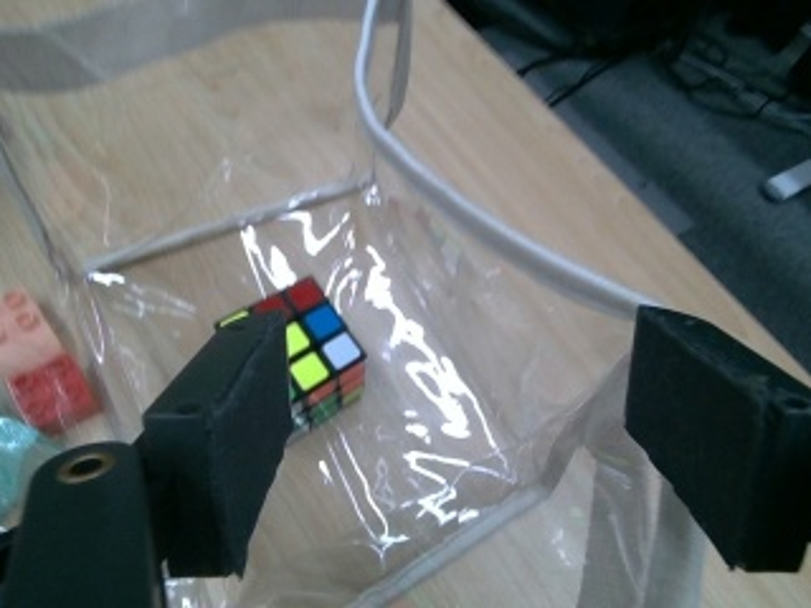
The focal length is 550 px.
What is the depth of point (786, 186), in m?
1.483
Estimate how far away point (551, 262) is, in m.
0.123
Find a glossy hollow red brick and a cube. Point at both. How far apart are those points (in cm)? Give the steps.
Glossy hollow red brick: at (57, 404), depth ≈ 27.2 cm
Cube: at (325, 353), depth ≈ 26.8 cm
Offset in the image plane ≈ 13.6 cm
Depth offset = 27.2 - 26.8 = 0.4 cm
Distance = sqrt(offset in the image plane^2 + depth offset^2) = sqrt(13.6^2 + 0.4^2) = 13.6 cm
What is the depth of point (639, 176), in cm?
144.9
